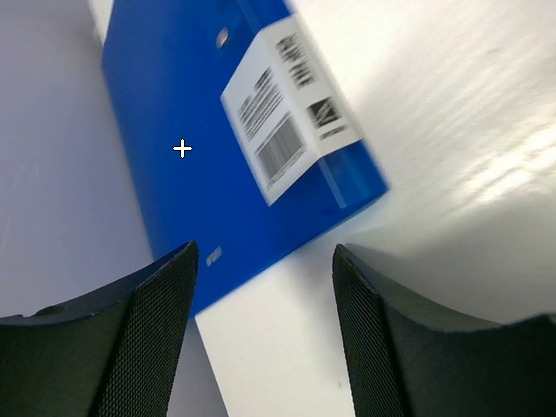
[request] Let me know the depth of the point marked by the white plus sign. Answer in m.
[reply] Around 0.246 meters.
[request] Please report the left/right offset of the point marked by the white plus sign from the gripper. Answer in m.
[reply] 0.064 meters to the left.
